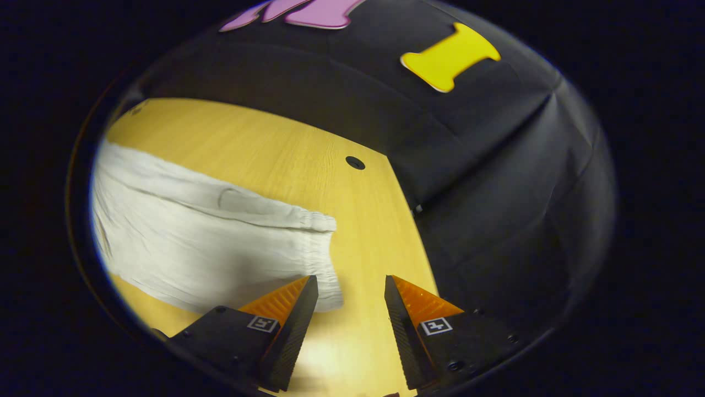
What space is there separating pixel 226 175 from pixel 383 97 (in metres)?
0.40

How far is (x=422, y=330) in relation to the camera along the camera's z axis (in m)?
0.06

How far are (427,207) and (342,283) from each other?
0.50 metres

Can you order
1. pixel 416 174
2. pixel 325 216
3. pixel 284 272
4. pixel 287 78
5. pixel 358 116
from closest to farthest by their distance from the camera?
pixel 284 272, pixel 325 216, pixel 287 78, pixel 358 116, pixel 416 174

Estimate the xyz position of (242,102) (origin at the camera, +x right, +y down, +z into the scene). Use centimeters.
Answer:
(-31.8, -32.6, 34.8)

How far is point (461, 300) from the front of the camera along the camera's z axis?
40.1 centimetres

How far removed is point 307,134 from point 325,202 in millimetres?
251

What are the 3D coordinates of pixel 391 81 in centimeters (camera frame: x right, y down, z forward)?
(9.1, -33.1, 32.4)

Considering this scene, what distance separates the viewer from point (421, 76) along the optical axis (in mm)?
297

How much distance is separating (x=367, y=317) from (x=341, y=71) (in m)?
0.52

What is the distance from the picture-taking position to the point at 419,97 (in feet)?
1.18

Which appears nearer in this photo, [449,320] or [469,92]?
[449,320]

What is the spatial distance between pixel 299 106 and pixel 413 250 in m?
0.47

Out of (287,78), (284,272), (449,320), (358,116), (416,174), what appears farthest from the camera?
(416,174)

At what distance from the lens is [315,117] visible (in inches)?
16.95

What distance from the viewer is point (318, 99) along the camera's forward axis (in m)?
0.38

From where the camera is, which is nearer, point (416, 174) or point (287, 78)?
point (287, 78)

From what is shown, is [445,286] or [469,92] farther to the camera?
[445,286]

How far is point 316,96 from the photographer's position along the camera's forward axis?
367 mm

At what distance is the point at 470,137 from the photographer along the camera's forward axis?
0.45 m

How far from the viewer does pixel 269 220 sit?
19.7cm

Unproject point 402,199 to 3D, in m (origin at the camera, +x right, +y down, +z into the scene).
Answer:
(0.117, -0.010, 0.406)

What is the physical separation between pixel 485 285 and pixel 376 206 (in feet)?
1.56
